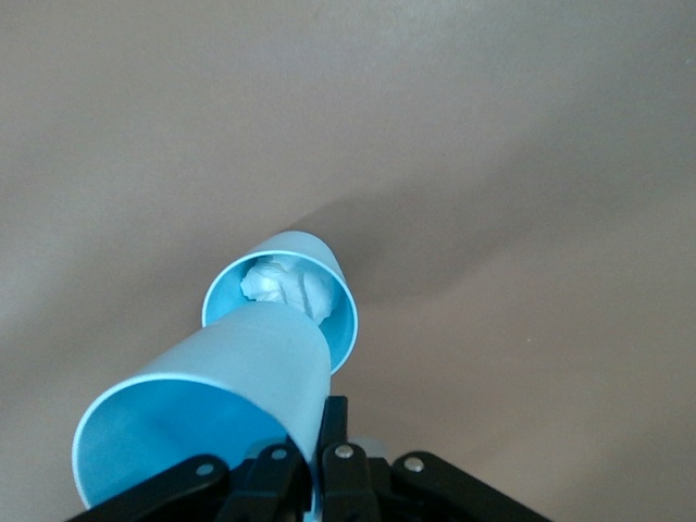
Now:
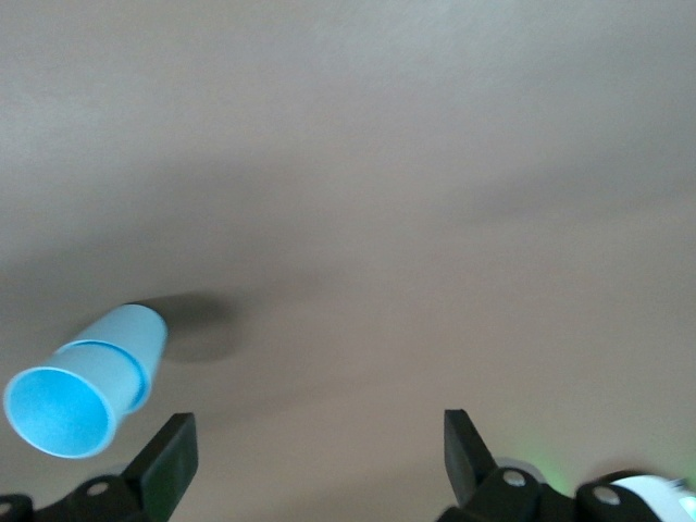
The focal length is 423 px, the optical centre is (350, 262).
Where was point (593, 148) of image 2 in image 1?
out of view
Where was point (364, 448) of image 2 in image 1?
[670, 370]
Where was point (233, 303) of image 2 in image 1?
[420, 187]
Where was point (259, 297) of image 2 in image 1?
[456, 163]
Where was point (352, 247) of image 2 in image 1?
[582, 22]
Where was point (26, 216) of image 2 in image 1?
[111, 149]
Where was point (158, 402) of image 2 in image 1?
[353, 380]
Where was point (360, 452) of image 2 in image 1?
[665, 379]
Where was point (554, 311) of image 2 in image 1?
out of view
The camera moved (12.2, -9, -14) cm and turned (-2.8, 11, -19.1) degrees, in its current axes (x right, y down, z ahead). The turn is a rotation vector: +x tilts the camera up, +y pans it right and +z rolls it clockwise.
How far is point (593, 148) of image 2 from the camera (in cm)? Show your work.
Match in image 1: out of view, so can't triangulate
Depth by eye ≈ 37.4 cm
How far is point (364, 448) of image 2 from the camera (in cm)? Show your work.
Match in image 1: (670, 370)
Lens distortion: small
Corrected for the turn = (670, 370) rotated by (2.8, -11, 19.1) degrees = (514, 413)
Shift in x = 514 - 364 = 150 px
Pixels from centre = 514 - 350 = 164 px
Depth = (focal length * move right - pixels from centre * move ahead) / shift = (423 * 12.2 - 164 * (-14)) / 150 = (5160.6 - (-2296)) / 150 = 7456.6 / 150 = 49.7 cm
